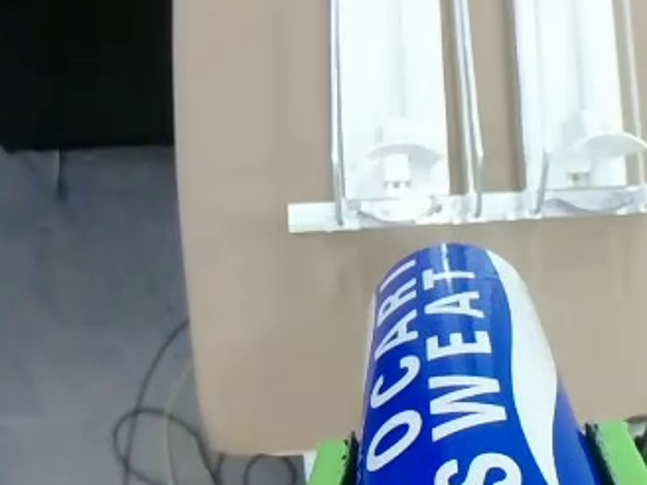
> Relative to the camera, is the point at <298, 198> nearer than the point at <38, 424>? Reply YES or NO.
YES
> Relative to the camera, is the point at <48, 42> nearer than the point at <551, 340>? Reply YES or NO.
NO
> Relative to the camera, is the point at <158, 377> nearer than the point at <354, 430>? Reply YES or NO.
NO
